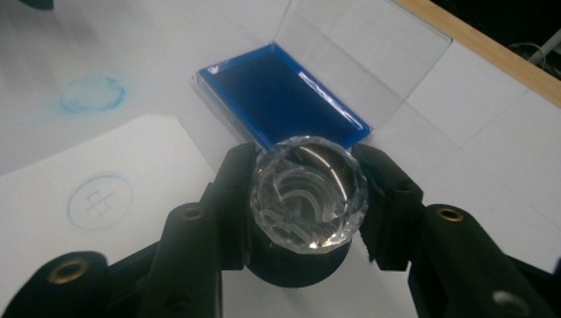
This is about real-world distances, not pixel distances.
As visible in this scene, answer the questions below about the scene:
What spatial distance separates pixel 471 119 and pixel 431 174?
3.61 inches

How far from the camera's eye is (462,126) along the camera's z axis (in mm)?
275

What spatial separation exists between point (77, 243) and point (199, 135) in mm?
107

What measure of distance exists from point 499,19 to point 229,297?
191.0 cm

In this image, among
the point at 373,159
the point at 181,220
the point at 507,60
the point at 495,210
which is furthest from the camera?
the point at 507,60

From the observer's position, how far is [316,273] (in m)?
0.096

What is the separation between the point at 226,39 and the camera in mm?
304

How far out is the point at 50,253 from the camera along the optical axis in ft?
0.554

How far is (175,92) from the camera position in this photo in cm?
25.3

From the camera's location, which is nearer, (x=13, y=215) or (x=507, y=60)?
(x=13, y=215)

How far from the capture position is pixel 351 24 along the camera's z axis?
23.4 centimetres

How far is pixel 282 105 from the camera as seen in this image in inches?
9.47

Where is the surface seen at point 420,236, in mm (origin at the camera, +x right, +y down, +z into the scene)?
(36, 20, 73)

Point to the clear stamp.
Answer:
(308, 194)

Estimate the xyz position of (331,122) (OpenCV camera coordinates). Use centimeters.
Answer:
(4.2, -3.0, 23.5)

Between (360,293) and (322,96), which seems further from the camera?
(322,96)

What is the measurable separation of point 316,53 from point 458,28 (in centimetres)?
25.7

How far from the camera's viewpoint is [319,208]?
0.280 ft
